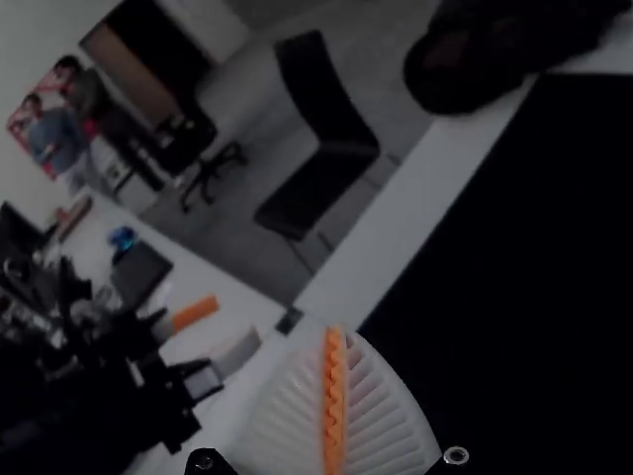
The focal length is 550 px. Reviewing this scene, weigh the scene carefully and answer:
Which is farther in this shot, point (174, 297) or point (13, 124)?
point (13, 124)

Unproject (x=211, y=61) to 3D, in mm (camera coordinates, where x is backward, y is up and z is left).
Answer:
(-7846, 2861, 1731)

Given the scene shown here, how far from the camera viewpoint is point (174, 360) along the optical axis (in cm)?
105.0

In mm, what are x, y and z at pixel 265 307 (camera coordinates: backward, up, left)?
(-961, -105, 102)

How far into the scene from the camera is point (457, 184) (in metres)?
0.827

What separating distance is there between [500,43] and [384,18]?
4.221 meters

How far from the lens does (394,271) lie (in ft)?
2.610

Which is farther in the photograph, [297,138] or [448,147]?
[297,138]

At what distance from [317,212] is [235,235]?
198.9 cm

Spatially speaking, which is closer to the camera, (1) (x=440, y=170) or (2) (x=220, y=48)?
(1) (x=440, y=170)

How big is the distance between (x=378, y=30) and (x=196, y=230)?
2340 mm

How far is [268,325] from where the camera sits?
36.03 inches

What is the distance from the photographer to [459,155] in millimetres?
876

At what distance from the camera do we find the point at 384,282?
31.25 inches

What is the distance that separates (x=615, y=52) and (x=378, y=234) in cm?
53.8

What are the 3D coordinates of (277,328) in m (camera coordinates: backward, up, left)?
(-0.894, -0.132, 0.076)

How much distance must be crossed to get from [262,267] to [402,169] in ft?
7.212

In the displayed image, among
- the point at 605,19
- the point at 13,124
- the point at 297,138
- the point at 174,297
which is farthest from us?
the point at 13,124

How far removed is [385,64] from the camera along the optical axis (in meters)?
3.808

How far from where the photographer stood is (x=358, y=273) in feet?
2.798

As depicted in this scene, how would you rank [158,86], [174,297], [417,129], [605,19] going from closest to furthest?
[605,19] < [174,297] < [417,129] < [158,86]

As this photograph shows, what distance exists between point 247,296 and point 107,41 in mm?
7352

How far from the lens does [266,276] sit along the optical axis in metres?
3.013
